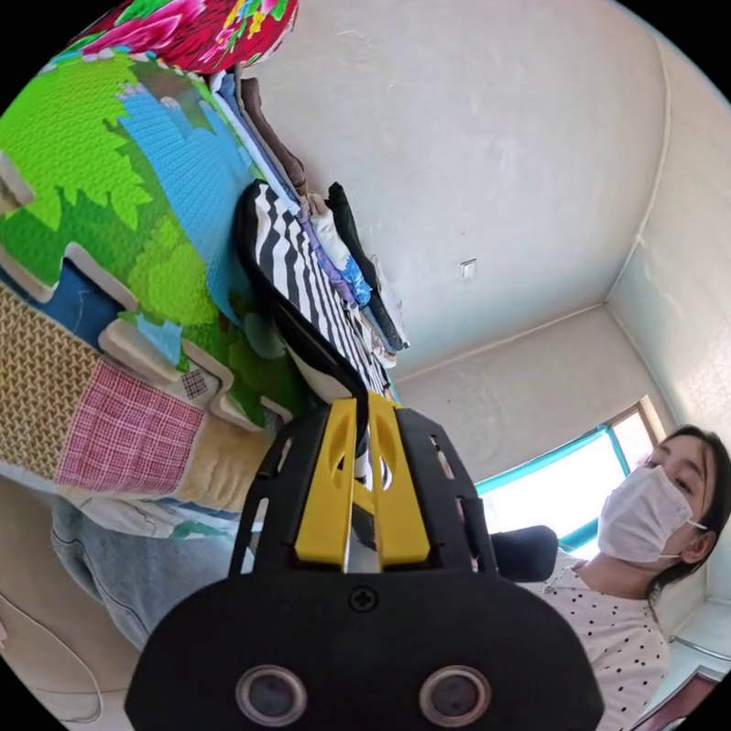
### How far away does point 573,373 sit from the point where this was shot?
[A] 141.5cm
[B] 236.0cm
B

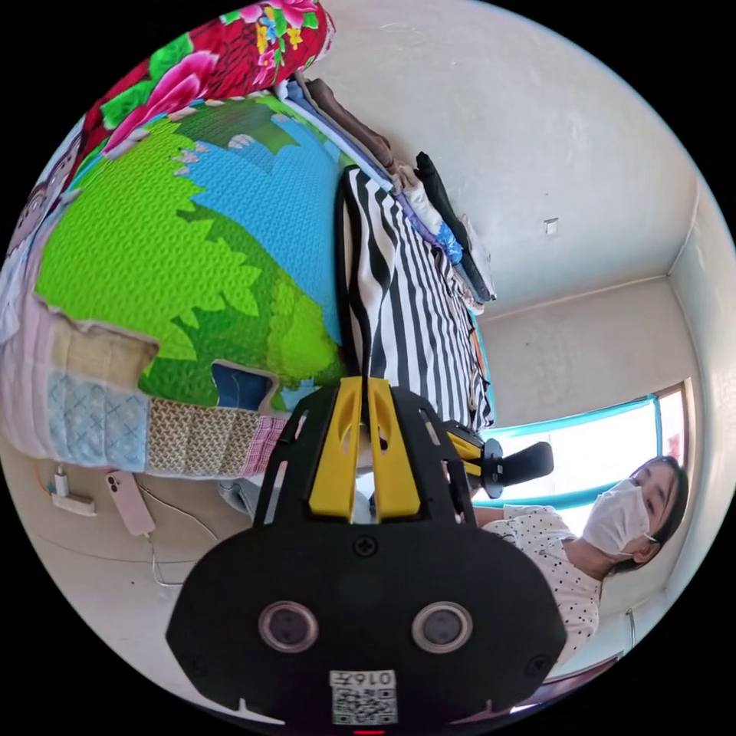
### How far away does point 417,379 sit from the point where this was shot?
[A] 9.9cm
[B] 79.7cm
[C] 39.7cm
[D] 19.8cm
C

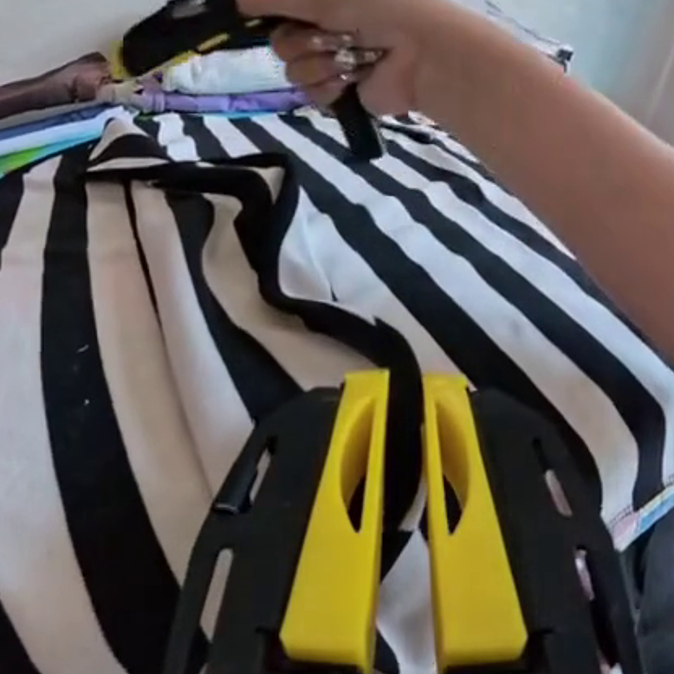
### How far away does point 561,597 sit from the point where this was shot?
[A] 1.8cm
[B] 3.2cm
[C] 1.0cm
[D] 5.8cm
D

